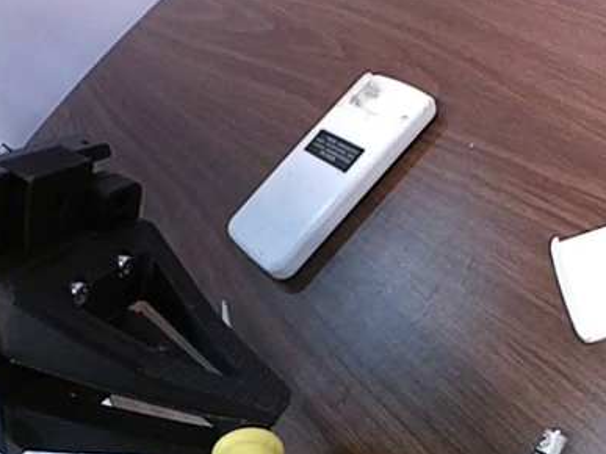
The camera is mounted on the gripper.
Consider the white remote control at (334, 174). Is the small white flat cover at (603, 282) to its right or its left in the image?
right
To reach the white remote control at (334, 174) in this image, which way should the small white flat cover at (603, 282) go vertically?
up
